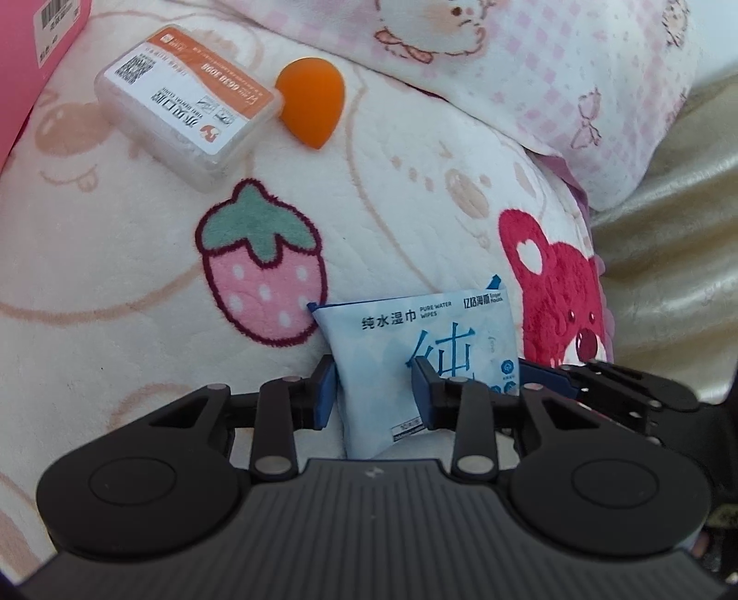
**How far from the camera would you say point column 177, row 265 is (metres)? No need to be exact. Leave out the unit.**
0.13

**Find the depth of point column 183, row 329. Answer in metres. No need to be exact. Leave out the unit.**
0.13

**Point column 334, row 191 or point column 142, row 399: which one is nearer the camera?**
point column 142, row 399

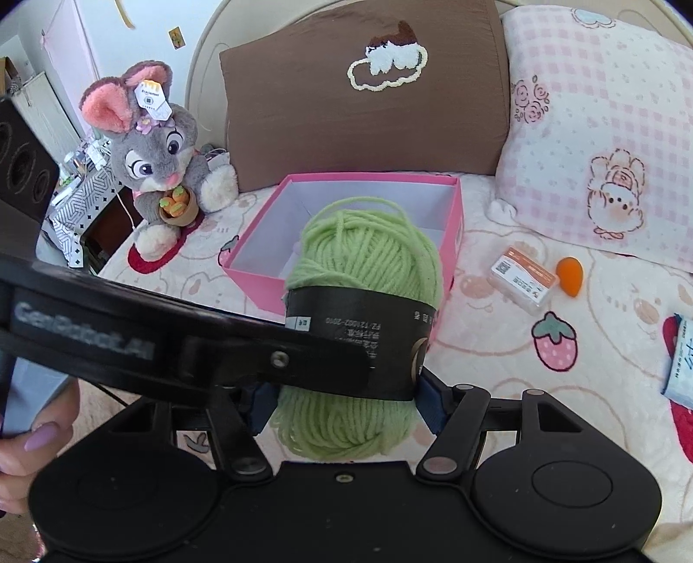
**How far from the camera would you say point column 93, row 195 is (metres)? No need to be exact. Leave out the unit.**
0.95

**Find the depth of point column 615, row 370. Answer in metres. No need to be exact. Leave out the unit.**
0.28

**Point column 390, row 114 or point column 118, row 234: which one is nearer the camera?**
point column 390, row 114

